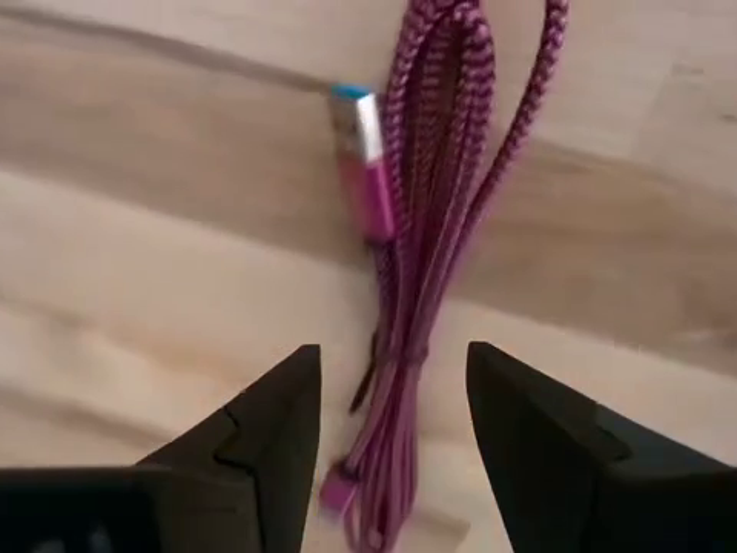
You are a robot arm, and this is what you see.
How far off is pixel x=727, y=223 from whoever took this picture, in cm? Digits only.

12.0

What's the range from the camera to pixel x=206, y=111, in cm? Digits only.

12.2

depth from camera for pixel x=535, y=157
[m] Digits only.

0.118

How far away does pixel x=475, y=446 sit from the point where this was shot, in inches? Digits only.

6.9

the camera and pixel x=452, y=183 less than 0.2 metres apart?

yes

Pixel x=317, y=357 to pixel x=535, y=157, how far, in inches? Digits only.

2.7

